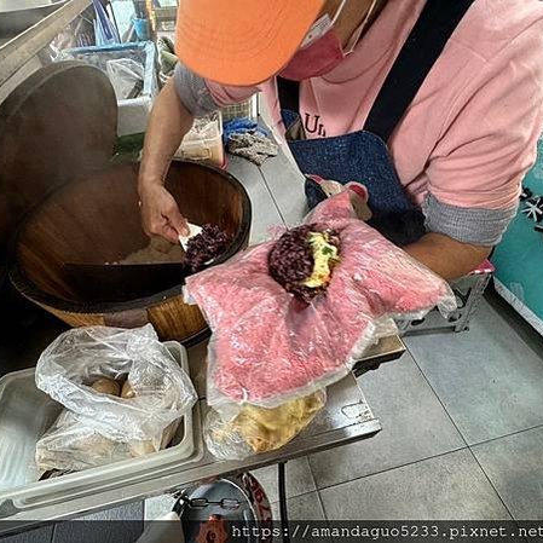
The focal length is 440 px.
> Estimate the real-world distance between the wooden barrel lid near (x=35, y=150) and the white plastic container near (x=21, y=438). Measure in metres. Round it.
0.48 metres
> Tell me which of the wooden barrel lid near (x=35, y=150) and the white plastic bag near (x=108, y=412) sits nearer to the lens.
The white plastic bag
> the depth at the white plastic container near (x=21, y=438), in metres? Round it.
0.68 metres
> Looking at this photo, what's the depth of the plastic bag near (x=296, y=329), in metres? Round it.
0.56 metres
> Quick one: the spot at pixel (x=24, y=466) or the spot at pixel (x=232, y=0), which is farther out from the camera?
The spot at pixel (x=24, y=466)
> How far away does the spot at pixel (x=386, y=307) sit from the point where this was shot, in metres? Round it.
0.57 metres
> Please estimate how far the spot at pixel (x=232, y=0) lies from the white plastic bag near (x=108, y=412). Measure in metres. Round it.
0.55 metres
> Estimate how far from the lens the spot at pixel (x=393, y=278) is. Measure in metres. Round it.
0.56 metres
